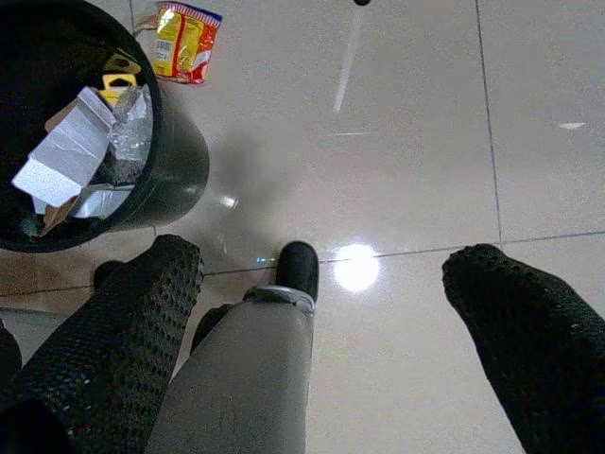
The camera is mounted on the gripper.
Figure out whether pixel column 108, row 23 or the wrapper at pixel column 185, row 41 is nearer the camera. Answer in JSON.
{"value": "pixel column 108, row 23"}
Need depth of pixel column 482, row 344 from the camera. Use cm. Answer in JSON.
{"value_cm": 8.8}
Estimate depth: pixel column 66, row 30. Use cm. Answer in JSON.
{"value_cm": 44.6}
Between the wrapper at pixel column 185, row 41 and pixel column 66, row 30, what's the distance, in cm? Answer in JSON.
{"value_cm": 18.4}
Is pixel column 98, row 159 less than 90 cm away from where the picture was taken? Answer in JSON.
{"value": true}
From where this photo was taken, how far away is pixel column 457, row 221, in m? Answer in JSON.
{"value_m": 0.622}
